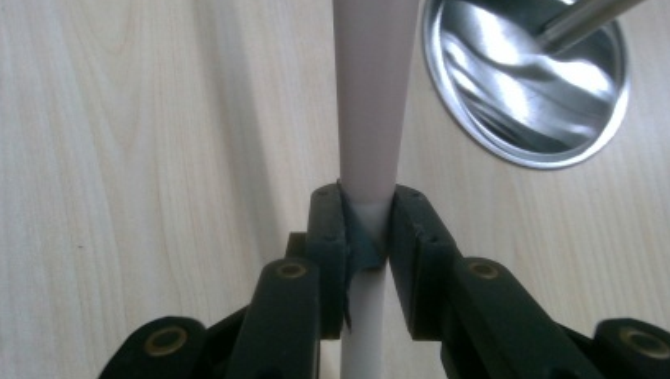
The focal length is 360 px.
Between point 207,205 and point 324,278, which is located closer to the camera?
point 324,278

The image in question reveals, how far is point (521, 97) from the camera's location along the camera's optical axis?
0.682 feet

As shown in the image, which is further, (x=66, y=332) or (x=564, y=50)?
(x=564, y=50)

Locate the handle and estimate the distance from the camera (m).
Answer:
(370, 107), 0.071 m

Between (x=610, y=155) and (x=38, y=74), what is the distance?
0.316 m

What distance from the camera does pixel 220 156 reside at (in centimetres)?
16.9

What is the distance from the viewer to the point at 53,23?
15.6 centimetres

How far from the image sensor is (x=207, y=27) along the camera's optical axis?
0.172 meters

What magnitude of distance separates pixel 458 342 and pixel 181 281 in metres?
0.132

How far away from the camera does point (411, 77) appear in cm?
19.7

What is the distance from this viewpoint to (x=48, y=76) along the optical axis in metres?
0.154

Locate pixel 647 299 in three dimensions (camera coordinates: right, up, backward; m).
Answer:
(0.198, -0.070, -0.227)

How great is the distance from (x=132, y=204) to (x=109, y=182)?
1.4 centimetres

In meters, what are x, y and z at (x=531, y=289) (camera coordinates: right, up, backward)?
(0.113, -0.058, -0.206)

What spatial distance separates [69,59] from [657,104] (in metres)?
0.347

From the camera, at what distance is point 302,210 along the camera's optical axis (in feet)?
0.580

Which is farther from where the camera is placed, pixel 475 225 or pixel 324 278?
pixel 475 225

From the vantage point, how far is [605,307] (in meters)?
0.218
